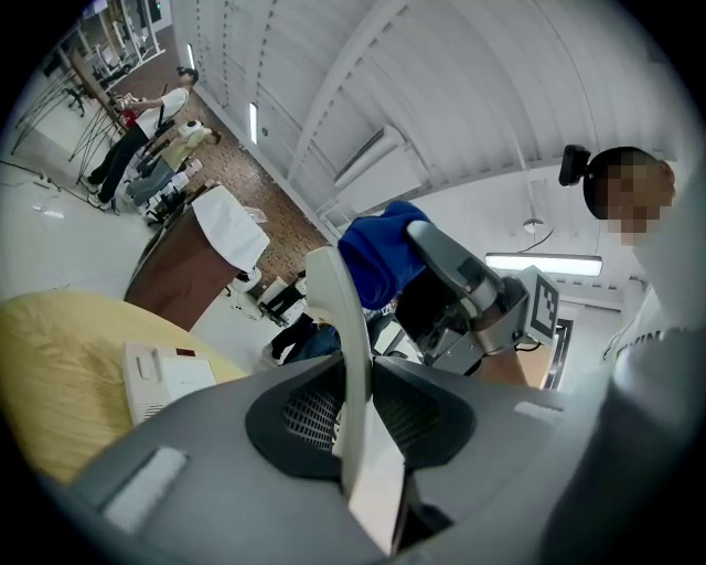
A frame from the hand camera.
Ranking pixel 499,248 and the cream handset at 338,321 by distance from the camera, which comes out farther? Probably pixel 499,248.
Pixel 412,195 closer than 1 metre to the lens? no
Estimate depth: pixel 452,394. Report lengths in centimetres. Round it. I'd say 5 centimetres.
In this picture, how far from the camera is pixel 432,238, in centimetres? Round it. The camera is 14 centimetres from pixel 432,238.
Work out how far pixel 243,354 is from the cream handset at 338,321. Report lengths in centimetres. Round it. My estimate is 203 centimetres.
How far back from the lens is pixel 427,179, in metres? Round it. Looks like 1.82 metres.
